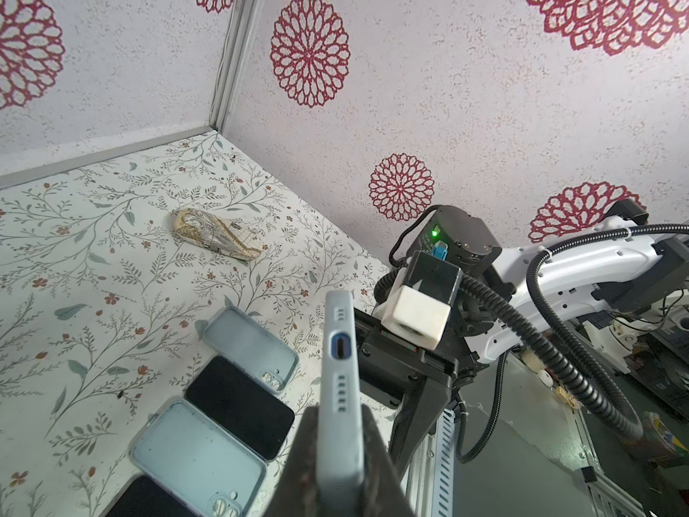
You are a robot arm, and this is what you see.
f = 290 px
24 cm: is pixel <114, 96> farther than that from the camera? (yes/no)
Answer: yes
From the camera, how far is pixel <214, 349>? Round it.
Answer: 43 cm
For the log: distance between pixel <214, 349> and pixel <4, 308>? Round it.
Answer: 24 cm
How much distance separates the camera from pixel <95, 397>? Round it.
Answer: 33 cm
